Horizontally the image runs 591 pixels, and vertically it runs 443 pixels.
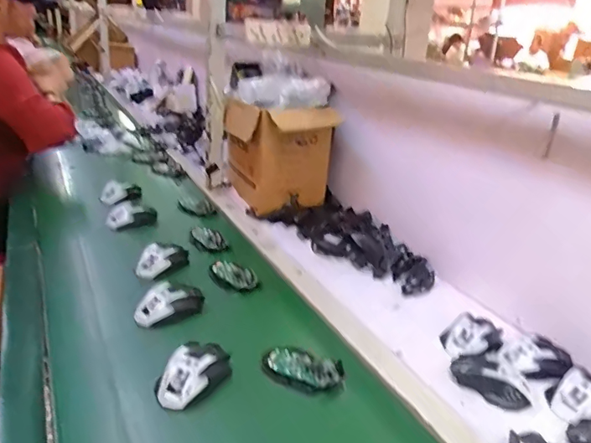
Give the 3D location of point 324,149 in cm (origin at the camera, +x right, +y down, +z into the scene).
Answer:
(7.1, -17.5, 118.7)

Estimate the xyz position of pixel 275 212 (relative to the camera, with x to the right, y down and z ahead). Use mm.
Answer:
(-49, -23, 1212)

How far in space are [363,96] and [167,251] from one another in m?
0.55

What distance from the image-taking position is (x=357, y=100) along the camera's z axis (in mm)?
1131

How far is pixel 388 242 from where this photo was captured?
107.9cm

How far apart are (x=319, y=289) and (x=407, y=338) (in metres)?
0.18

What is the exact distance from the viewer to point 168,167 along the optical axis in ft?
5.06

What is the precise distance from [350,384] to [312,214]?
589 millimetres

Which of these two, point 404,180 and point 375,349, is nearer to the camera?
point 375,349

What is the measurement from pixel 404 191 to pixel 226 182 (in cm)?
48.4

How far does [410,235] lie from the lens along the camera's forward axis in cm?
123.8

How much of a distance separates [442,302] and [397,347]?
17.4cm

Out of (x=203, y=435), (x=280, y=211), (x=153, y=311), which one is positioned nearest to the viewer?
(x=203, y=435)

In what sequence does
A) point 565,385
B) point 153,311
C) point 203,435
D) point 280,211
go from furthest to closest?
point 280,211
point 153,311
point 565,385
point 203,435

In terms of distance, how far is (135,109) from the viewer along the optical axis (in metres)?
2.27

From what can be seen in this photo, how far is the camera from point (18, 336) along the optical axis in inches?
26.82

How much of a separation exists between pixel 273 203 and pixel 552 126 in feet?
2.25

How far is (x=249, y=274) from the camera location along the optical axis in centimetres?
88.6

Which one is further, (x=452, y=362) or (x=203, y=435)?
(x=452, y=362)

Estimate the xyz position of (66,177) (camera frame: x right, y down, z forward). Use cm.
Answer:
(-70.3, -13.5, 153.2)

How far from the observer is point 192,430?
0.61 m

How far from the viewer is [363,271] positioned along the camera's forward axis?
98.3 centimetres
